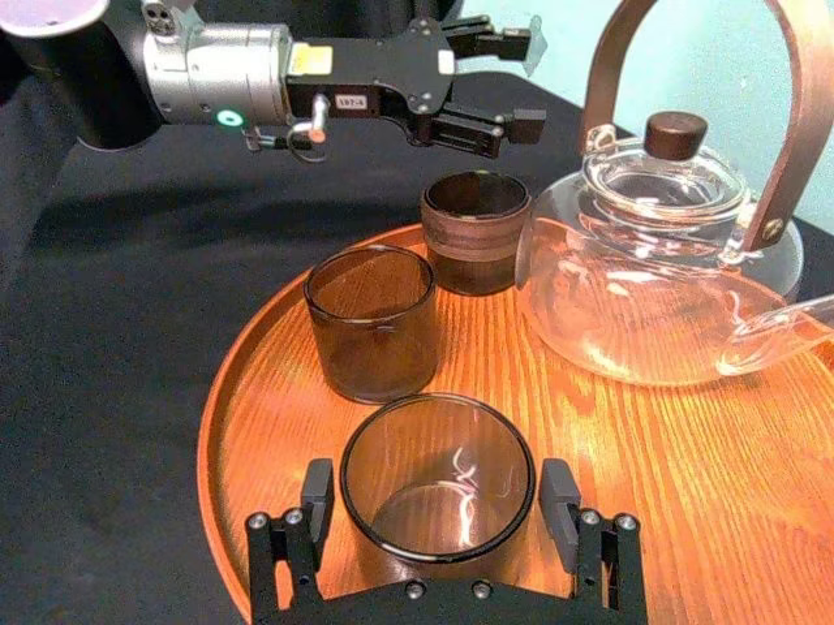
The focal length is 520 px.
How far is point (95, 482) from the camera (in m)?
0.248
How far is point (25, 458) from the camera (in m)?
0.261
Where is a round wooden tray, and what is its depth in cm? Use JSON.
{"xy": [722, 465], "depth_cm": 23.0}
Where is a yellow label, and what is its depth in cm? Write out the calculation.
Pixel: (308, 59)
Edges: (291, 59), (331, 59)
Span in pixels = 331 - 291 = 40 px
Physical span: about 2.3 cm
Depth = focal length * physical span / span in pixels = 520 * 2.3 / 40 = 29.9 cm
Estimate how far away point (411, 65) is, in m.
0.298
